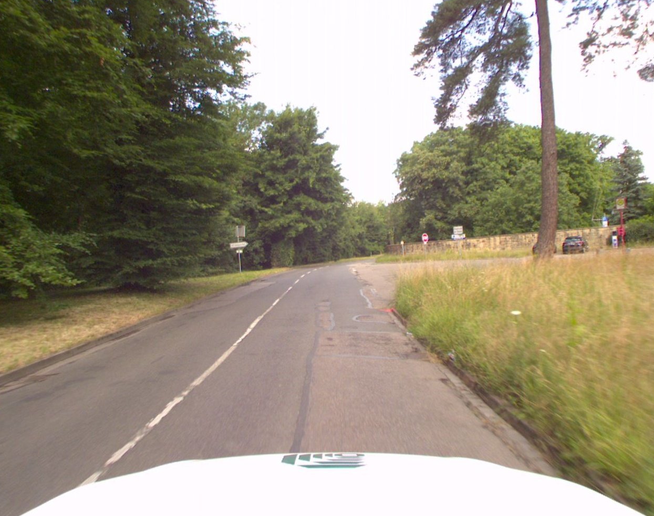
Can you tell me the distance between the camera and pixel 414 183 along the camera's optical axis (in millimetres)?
76512

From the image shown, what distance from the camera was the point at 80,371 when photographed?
7.80 m

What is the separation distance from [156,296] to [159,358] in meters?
11.4

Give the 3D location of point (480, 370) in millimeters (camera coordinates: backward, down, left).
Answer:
(-5975, 1293, -1788)

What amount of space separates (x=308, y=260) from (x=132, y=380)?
68041 millimetres

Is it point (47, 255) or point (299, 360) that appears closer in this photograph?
point (299, 360)

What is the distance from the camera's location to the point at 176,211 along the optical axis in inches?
939

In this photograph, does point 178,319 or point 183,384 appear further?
point 178,319

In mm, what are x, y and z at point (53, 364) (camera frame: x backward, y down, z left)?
(-8758, 1837, 4760)

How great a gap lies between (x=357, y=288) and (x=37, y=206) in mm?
14742

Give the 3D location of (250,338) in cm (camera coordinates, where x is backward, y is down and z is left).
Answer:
(-940, 148, 141)

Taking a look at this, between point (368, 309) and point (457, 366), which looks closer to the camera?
point (457, 366)

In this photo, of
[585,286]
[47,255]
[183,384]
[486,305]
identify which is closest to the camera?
[183,384]

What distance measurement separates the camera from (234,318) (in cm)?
1251

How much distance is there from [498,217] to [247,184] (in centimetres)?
3227

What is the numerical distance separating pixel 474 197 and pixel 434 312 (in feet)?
226

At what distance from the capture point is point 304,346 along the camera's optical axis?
27.7ft

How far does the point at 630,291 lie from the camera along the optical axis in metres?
6.48

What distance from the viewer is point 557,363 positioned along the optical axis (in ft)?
13.9

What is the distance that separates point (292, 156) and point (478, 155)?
3517 cm

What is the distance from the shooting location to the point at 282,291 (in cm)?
2005

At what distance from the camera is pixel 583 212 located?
79291 mm

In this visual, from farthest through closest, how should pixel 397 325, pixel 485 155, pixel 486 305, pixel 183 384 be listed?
pixel 485 155, pixel 397 325, pixel 486 305, pixel 183 384
